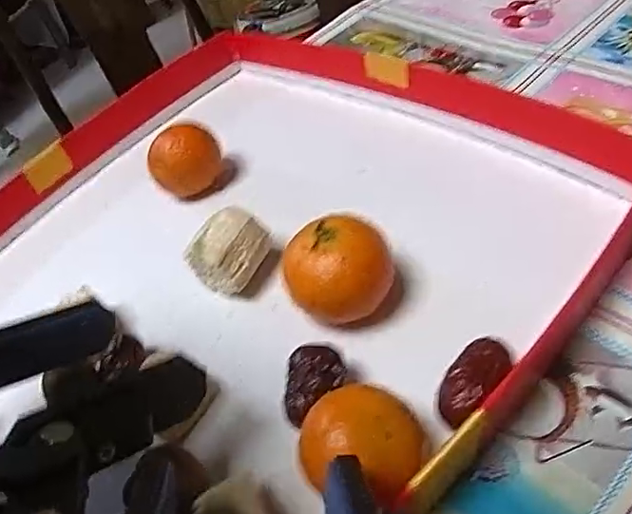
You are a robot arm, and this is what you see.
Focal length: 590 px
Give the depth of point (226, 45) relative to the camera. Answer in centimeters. 33.0 centimeters
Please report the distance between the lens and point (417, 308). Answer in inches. 7.2 inches
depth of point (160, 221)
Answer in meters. 0.250 meters
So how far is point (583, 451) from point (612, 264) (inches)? 2.3 inches
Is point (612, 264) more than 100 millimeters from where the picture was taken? yes
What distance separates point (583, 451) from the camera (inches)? 5.4 inches
